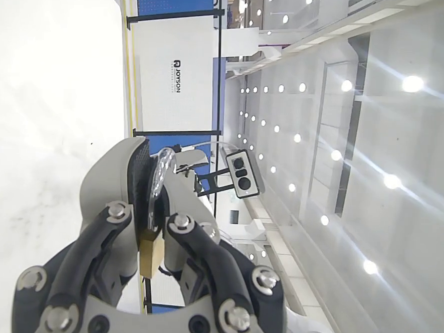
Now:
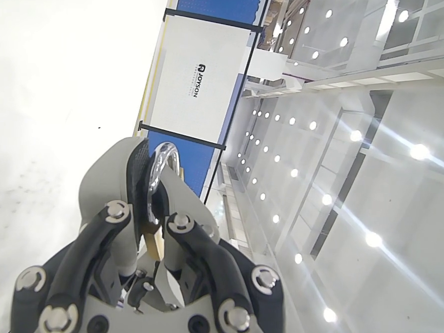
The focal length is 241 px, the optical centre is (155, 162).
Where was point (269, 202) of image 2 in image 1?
[281, 173]
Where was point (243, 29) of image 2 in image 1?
[205, 16]
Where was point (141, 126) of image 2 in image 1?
[135, 133]
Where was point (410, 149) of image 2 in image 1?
[403, 83]
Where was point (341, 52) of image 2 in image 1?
[309, 10]
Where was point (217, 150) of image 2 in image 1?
[213, 136]
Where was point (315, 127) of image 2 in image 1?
[305, 88]
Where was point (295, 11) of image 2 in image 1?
out of view
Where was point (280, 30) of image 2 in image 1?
[245, 5]
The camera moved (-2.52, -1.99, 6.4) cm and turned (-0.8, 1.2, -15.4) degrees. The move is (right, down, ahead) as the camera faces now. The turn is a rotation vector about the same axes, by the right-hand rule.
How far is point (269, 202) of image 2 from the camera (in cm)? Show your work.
Same point in image 1: (281, 173)
Lens distortion: small
With the camera's turn undone = (281, 173) rotated by (0.8, -1.2, 15.4) degrees = (268, 202)
Parallax in x = 268 − 269 = -1 px, too small to triangulate
Depth ≈ 830.1 cm
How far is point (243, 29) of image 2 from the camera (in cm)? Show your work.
Same point in image 1: (205, 16)
Lens distortion: small
With the camera's turn undone = (205, 16) rotated by (0.8, -1.2, 15.4) degrees = (238, 30)
Parallax in x = 238 − 243 = -5 px, too small to triangulate
Depth ≈ 276.0 cm
